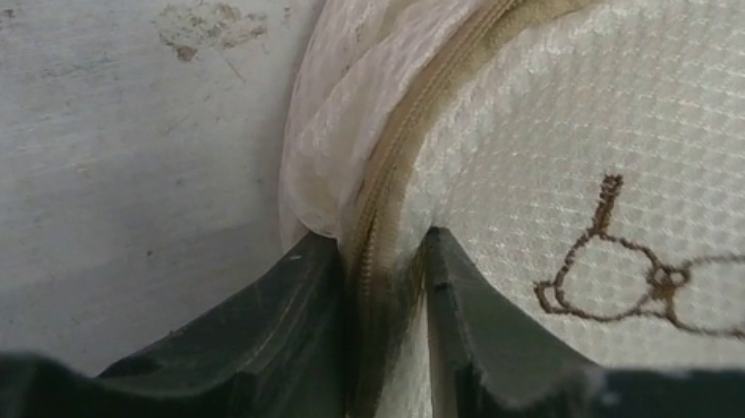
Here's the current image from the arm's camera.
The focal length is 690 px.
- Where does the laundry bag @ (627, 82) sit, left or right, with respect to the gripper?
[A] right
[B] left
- A
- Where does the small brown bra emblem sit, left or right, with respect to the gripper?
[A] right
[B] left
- A
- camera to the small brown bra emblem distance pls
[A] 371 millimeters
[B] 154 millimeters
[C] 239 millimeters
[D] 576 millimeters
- B
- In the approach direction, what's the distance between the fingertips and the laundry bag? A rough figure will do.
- 16 millimeters
